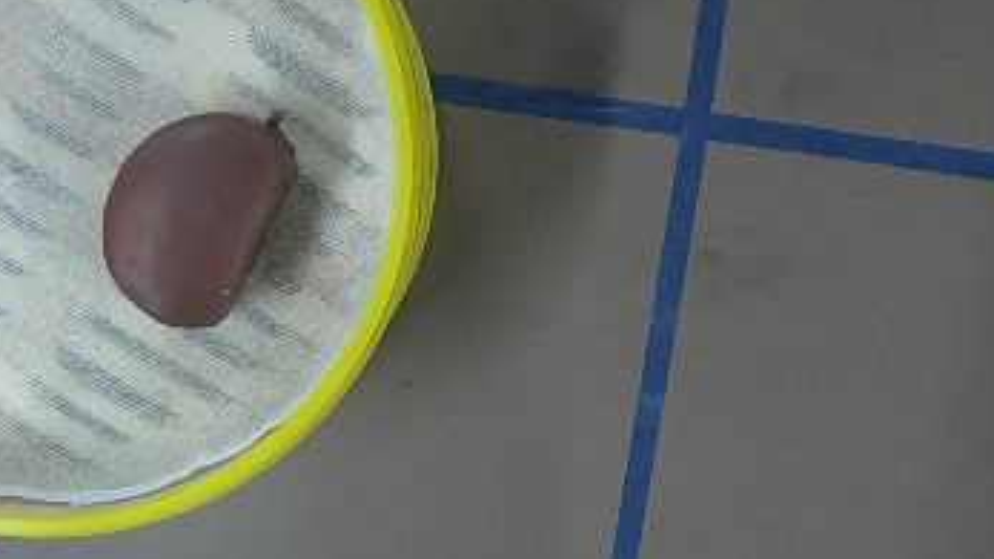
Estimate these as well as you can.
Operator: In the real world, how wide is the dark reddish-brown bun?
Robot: about 1.8in
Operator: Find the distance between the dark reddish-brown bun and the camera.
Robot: about 14.9in
